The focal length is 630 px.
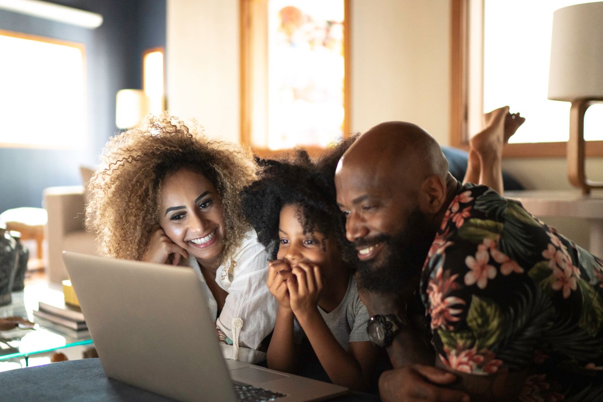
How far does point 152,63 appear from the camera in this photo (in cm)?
753

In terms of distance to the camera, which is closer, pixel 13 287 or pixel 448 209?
pixel 448 209

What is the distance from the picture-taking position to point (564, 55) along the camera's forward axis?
7.72 ft

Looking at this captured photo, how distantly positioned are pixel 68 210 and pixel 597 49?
10.4ft

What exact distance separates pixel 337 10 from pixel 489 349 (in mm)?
5073

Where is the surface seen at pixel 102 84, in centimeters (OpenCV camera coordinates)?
(-236, -138, 745)

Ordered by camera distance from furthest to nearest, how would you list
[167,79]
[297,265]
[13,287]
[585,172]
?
[167,79] → [585,172] → [13,287] → [297,265]

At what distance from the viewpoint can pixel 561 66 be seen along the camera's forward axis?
237 cm

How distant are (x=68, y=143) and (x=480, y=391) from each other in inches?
277

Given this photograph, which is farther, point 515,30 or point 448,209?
point 515,30

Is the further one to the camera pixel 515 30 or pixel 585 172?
pixel 515 30

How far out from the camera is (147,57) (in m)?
7.58

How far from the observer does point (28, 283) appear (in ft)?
14.8

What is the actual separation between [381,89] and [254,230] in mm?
2764

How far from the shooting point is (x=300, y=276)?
1.13m

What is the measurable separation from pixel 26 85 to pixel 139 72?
136cm

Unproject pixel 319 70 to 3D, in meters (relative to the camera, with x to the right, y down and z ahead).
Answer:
(0.14, -1.04, 5.03)

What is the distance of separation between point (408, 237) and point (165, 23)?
694cm

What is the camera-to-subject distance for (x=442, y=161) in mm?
957

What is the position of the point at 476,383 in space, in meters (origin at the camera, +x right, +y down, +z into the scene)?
(0.23, 0.24, 0.81)

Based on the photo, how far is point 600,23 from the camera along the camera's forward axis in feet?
7.41

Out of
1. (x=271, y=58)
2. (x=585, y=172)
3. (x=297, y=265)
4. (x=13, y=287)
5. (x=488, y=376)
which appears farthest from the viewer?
(x=271, y=58)

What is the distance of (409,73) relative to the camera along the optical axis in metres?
3.87
